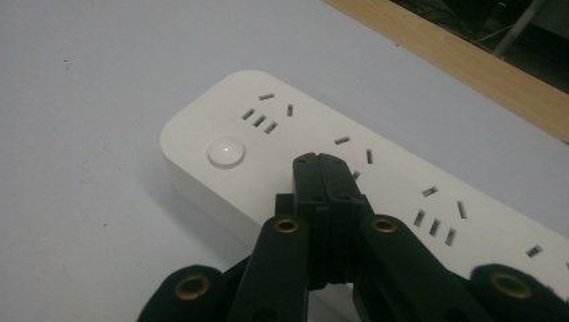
round button position in the image:
226,150
distance between the white power strip @ 269,134 and the spot at pixel 419,150:
0.100 m
nearer item, the spot at pixel 451,293 vs the spot at pixel 522,216:
The spot at pixel 451,293
